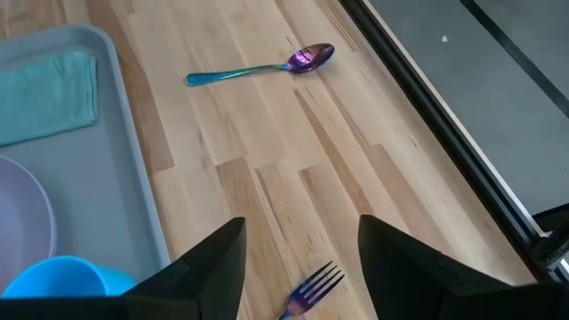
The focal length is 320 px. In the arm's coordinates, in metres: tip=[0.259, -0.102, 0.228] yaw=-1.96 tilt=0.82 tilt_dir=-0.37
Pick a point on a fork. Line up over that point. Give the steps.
Fork: pixel (305, 289)
Going straight down, the gripper lands at: (287, 295)
Offset right in the image: about 0.019 m
Offset up in the image: about 0.007 m
Image right, in the arm's axes = (cos(yaw), sin(yaw)) = (cos(-1.96), sin(-1.96)) = (-0.379, -0.925)
Image up, in the arm's axes = (-sin(yaw), cos(yaw)) = (0.925, -0.379)
Move = offset right * image right + offset up * image up = 0.019 * (-0.379, -0.925) + 0.007 * (0.925, -0.379) = (-0.001, -0.020) m
New position = tip + move = (0.259, -0.102) + (-0.001, -0.020) = (0.258, -0.122) m
Length of the move = sqrt((-0.001)^2 + (-0.020)^2) = 0.02002 m
Lined up to begin with (within 0.02 m)? 0.02002 >= 0.02, so no
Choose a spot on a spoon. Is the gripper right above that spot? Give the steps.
Spoon: pixel (266, 67)
Going straight down, the gripper lands at: (287, 295)
Offset right in the image: about -0.024 m
Offset up in the image: about 0.298 m
Image right, in the arm's axes = (cos(yaw), sin(yaw)) = (cos(-1.96), sin(-1.96)) = (-0.379, -0.925)
Image up, in the arm's axes = (-sin(yaw), cos(yaw)) = (0.925, -0.379)
Move = offset right * image right + offset up * image up = -0.024 * (-0.379, -0.925) + 0.298 * (0.925, -0.379) = (0.285, -0.091) m
New position = tip + move = (0.259, -0.102) + (0.285, -0.091) = (0.544, -0.193) m
Length of the move = sqrt(0.285^2 + (-0.091)^2) = 0.299 m
Lined up (within 0.02 m)? 0.299 >= 0.02, so no
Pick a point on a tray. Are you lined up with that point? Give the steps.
Tray: pixel (135, 165)
Going straight down, the gripper lands at: (287, 295)
Offset right in the image: about -0.174 m
Offset up in the image: about 0.139 m
Image right, in the arm's axes = (cos(yaw), sin(yaw)) = (cos(-1.96), sin(-1.96)) = (-0.379, -0.925)
Image up, in the arm's axes = (-sin(yaw), cos(yaw)) = (0.925, -0.379)
Move = offset right * image right + offset up * image up = -0.174 * (-0.379, -0.925) + 0.139 * (0.925, -0.379) = (0.195, 0.108) m
New position = tip + move = (0.259, -0.102) + (0.195, 0.108) = (0.454, 0.006) m
Length of the move = sqrt(0.195^2 + 0.108^2) = 0.223 m
Lined up (within 0.02 m)? 0.223 >= 0.02, so no
